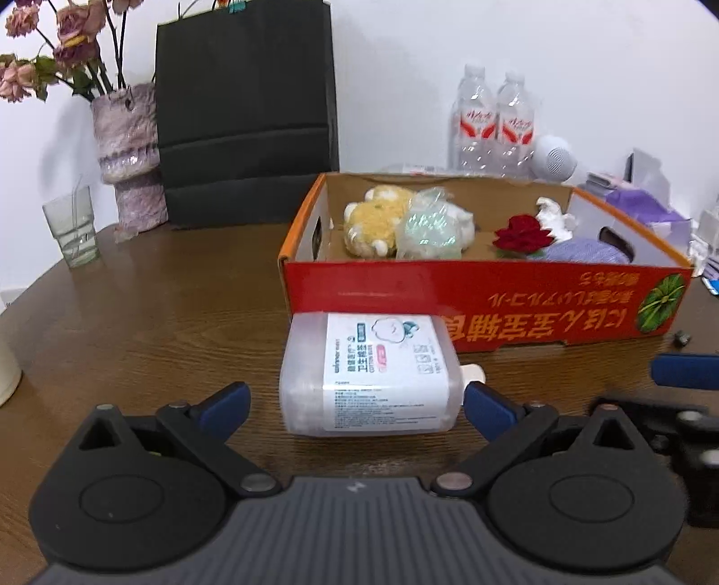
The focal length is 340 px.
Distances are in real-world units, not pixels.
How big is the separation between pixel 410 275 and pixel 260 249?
241 mm

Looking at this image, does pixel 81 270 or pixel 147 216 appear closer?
pixel 81 270

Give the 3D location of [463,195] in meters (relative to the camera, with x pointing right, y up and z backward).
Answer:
(0.126, 0.128, -0.375)

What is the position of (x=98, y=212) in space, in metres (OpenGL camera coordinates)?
(-0.562, 0.193, -0.545)

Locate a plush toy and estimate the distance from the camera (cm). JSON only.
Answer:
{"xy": [377, 221], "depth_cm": 29.9}

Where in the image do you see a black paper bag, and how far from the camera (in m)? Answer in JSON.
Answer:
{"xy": [247, 113], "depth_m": 0.368}

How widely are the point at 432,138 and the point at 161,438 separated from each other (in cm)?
53.9

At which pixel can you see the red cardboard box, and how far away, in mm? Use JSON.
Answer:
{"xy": [485, 306], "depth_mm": 190}

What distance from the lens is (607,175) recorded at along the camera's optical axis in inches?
17.35

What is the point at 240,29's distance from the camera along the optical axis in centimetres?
30.7

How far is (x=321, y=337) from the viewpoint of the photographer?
6.47 inches

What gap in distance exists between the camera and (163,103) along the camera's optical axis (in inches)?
13.95

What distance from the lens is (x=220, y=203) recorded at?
0.43 m

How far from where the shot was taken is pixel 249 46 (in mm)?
320

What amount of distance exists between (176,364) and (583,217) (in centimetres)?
45.9

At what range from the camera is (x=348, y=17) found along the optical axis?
378 mm

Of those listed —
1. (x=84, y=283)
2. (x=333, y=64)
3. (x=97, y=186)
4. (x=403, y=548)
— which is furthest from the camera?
(x=97, y=186)

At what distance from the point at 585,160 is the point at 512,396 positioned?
548 millimetres

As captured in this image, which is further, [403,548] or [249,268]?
[249,268]

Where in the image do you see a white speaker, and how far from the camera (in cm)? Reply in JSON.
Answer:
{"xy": [556, 158], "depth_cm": 42.4}

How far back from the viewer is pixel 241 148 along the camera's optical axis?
1.290ft
